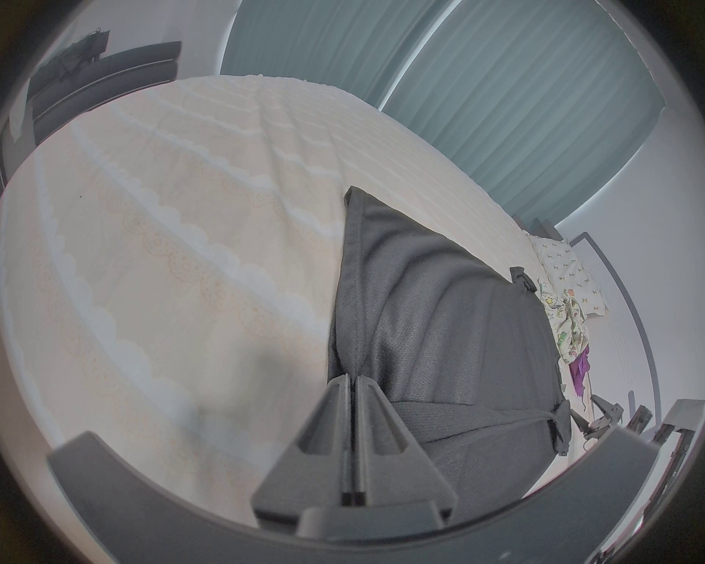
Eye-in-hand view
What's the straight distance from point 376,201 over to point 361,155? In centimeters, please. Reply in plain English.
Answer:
The segment joining point 376,201 and point 361,155 has a length of 16.4 cm.
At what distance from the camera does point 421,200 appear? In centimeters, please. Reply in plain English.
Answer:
In camera coordinates, point 421,200 has a depth of 30.3 cm.
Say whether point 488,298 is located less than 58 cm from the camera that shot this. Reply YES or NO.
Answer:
YES
